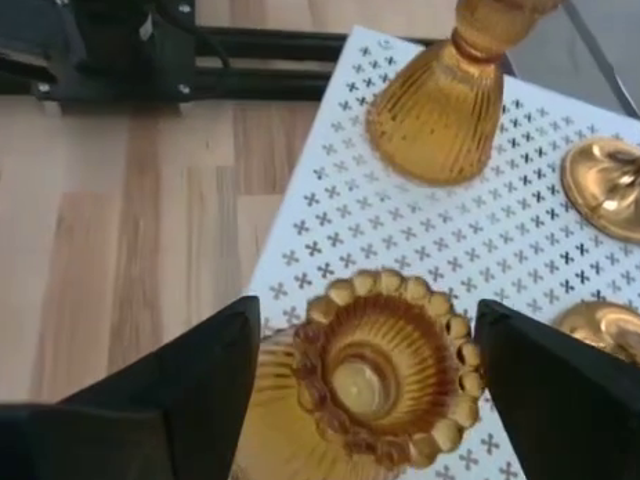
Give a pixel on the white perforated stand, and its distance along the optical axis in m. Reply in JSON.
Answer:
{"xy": [506, 252], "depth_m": 0.214}

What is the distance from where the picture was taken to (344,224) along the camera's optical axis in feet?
0.675

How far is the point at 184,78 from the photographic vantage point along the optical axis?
383mm

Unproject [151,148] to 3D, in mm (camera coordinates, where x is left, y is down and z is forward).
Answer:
(140, -76, 372)

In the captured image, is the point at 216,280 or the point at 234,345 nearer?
the point at 234,345

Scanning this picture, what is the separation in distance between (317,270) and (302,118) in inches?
10.08

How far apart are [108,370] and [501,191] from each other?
0.262 metres

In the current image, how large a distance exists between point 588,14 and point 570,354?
280.6 cm

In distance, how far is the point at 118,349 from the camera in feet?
0.970

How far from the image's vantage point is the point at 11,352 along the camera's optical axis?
0.285 metres

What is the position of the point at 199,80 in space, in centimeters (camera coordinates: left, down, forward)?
(10.5, -14.0, 39.4)

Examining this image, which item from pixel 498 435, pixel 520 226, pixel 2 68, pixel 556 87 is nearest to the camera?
pixel 498 435

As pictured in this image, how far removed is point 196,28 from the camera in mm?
412

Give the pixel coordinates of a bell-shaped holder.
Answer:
[371,374]

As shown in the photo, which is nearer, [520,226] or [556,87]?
[520,226]

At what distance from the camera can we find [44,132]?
1.194 feet

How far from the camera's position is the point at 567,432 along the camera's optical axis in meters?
0.070

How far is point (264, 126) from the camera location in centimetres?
40.3

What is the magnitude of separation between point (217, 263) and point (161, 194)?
75mm
